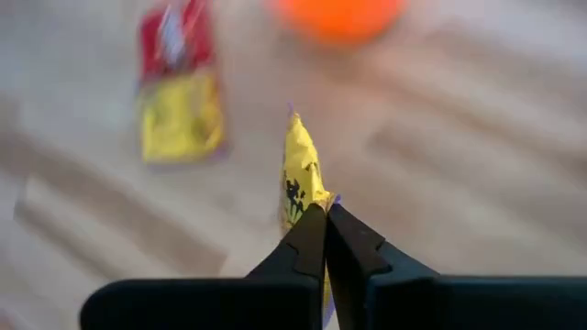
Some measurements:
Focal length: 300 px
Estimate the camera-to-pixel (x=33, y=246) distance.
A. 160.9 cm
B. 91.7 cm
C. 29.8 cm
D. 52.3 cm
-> C
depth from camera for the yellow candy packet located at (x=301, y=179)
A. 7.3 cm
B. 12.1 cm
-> B
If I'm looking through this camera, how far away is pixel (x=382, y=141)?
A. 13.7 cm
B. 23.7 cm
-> B
